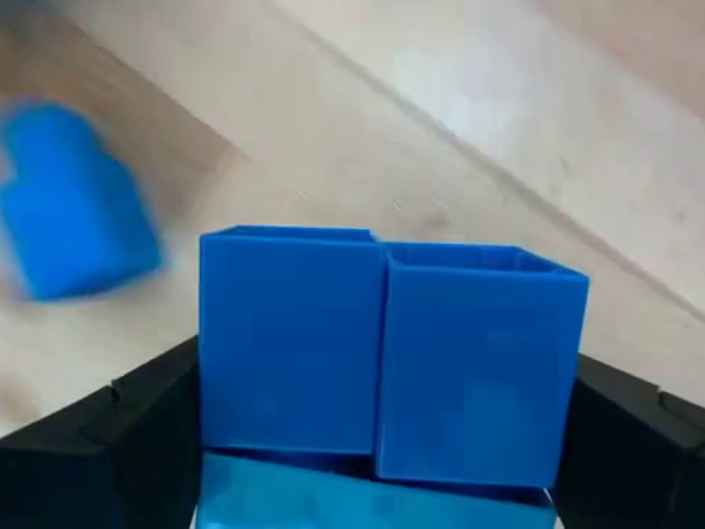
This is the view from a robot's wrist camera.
Prompt: How far into the scene is the surface at (77, 135), counting from the camera?
[1] 9.3 inches [2] 5.5 inches
Response: 2

Prompt: What's the front-to-back distance from the surface at (454, 375) to the surface at (654, 228), relative to the camera?
[1] 2.7 inches [2] 1.6 inches [3] 0.9 inches
Response: 1

Prompt: What distance is the long blue block @ (389, 360) from the camera at?
[1] 1.5 inches [2] 3.0 inches [3] 6.0 inches
Response: 2

Prompt: What is the distance between the camera and the surface at (43, 159)?
[1] 2.4 inches [2] 1.1 inches [3] 11.1 inches [4] 5.2 inches
Response: 4

